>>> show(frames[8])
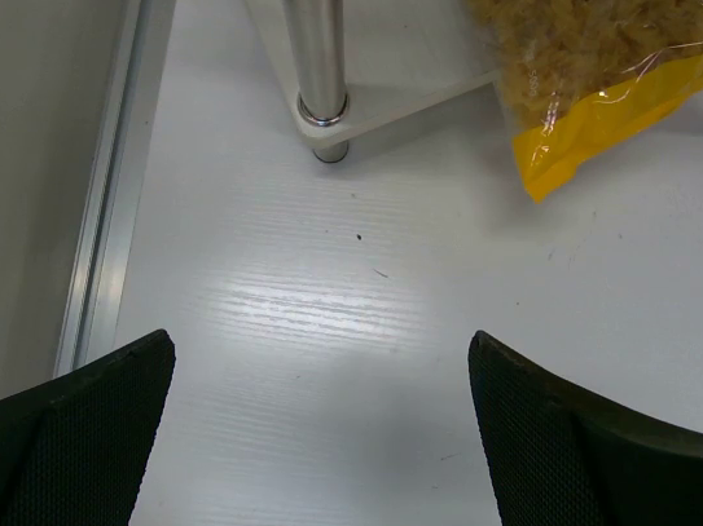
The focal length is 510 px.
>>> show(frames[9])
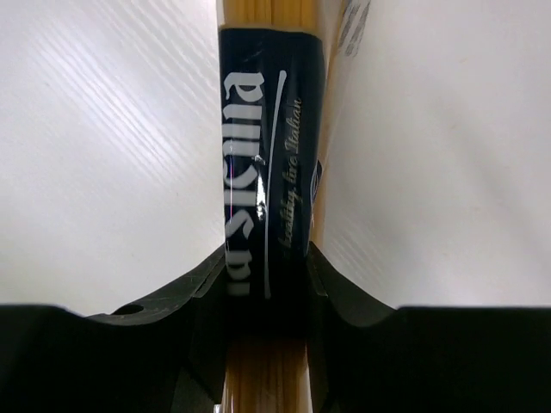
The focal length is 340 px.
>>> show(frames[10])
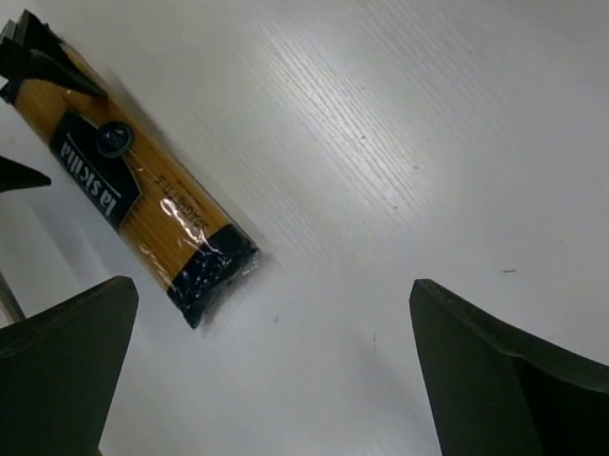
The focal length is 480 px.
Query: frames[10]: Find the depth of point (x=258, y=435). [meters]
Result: It's about 0.351 meters away.
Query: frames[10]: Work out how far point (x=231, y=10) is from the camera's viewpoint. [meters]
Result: Roughly 0.377 meters from the viewpoint.
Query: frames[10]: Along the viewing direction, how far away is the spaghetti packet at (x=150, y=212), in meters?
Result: It's 0.356 meters away.
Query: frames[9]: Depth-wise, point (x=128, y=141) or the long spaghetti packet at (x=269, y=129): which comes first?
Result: The long spaghetti packet at (x=269, y=129) is closer.
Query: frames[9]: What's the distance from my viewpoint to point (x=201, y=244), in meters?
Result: Looks like 0.223 meters.
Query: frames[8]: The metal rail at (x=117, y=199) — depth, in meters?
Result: It's roughly 0.356 meters from the lens.
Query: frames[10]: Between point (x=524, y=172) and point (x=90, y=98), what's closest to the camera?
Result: The closer one is point (x=524, y=172).
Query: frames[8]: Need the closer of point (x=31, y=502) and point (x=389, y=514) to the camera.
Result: Point (x=31, y=502), by the look of it.
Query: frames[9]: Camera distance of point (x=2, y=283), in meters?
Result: The camera is 0.240 meters from point (x=2, y=283).
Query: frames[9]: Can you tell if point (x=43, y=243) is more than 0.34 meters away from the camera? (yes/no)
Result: no
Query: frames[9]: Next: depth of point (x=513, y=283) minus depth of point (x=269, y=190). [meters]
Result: Point (x=513, y=283) is farther by 0.121 meters.
